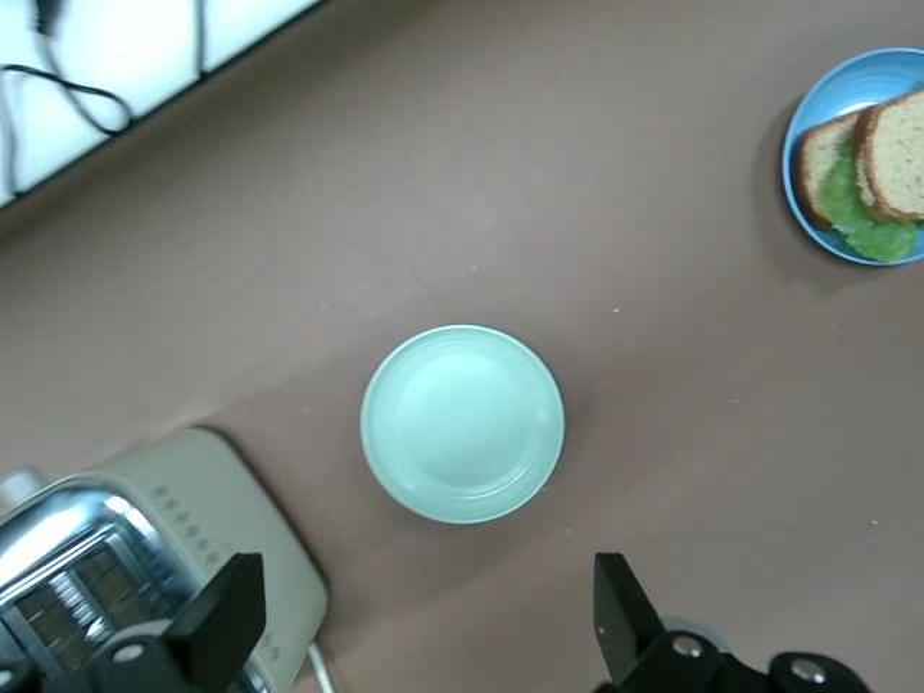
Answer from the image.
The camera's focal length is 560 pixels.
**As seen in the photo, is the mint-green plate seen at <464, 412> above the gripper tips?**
Yes.

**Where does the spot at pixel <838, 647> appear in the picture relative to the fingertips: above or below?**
Below.

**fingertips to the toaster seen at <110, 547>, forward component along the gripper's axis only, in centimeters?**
About 22.8 centimeters.

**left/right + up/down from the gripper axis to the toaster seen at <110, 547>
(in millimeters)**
248 millimeters to the left, 99 millimeters down.

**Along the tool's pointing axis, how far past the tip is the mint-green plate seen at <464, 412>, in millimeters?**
About 399 millimeters.

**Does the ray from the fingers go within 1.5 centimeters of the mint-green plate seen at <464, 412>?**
No.

